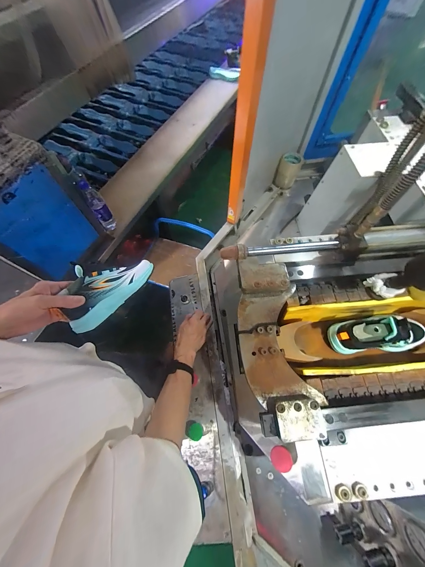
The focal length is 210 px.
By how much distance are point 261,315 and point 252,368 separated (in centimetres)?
11.3

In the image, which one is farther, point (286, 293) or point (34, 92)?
point (34, 92)

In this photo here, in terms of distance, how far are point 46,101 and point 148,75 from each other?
1320mm

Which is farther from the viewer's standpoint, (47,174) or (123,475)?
(47,174)

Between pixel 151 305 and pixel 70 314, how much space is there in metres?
1.137

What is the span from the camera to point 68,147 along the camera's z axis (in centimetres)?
126.9

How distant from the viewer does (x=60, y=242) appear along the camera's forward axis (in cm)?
74.2

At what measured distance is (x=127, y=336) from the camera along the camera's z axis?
1.418m

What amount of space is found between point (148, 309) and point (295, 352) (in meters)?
1.205

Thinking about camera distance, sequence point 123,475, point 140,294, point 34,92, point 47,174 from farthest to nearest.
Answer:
point 140,294
point 34,92
point 47,174
point 123,475

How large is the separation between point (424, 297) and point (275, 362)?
0.340 m

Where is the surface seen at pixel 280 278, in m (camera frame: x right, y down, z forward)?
(0.156, -0.011, 0.481)

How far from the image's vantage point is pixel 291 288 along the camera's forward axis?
48.7 centimetres

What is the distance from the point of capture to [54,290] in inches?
15.04

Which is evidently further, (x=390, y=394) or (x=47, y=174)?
(x=47, y=174)

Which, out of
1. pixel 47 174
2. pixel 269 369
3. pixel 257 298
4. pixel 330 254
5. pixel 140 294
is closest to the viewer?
pixel 269 369

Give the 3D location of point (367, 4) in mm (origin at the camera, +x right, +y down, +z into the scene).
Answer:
(443, -798, 598)

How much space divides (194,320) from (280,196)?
0.743 m

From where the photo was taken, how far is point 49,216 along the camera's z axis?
67.9cm

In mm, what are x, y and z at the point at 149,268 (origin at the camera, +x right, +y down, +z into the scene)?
(-139, -34, 458)

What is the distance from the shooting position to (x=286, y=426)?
362 millimetres

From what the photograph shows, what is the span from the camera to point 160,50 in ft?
5.359

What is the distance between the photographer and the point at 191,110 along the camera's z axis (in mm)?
1294
